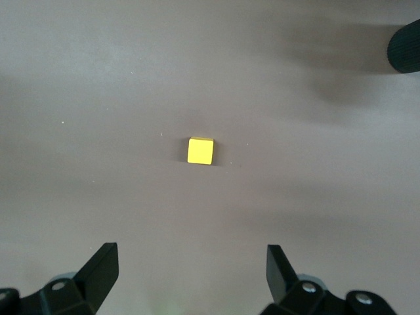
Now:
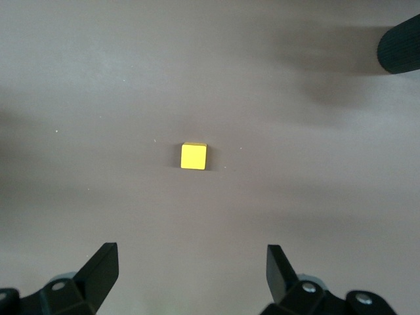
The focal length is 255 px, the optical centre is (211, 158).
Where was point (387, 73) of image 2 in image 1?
[397, 72]
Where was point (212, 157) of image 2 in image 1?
[218, 152]
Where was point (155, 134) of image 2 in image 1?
[162, 127]
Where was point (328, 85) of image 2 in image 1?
[337, 83]
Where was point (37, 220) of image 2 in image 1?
[41, 211]
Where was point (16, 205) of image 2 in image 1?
[20, 195]
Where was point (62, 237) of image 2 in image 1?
[66, 228]
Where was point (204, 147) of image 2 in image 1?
[211, 142]
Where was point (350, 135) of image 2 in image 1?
[356, 134]
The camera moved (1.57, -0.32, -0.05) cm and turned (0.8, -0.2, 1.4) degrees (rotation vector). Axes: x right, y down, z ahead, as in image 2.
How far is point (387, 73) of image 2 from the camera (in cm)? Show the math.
Same point in image 1: (397, 72)
Lens distortion: small
With the camera's turn undone = (397, 72) rotated by (-0.8, 0.2, -1.4) degrees = (395, 71)
Disparity in x = 395 − 387 = 8 px, too small to triangulate
Estimated depth ≈ 53.8 cm
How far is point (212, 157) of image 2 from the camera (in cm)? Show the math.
Same point in image 1: (218, 152)
Lens distortion: small
With the camera's turn undone = (218, 152) rotated by (-0.8, 0.2, -1.4) degrees = (219, 155)
Disparity in x = 219 − 212 = 7 px, too small to triangulate
Estimated depth ≈ 57.2 cm
